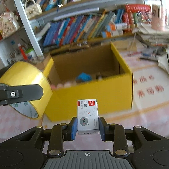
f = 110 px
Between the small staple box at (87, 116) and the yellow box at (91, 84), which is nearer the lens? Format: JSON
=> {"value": "small staple box"}
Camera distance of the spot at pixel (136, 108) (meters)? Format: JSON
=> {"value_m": 0.277}
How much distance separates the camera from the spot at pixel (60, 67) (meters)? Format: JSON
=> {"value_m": 0.431}
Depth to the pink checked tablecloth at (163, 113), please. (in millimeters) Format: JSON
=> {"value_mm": 236}
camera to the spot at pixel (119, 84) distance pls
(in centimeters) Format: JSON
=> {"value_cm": 22.8}
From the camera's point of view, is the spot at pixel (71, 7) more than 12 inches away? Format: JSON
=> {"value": true}
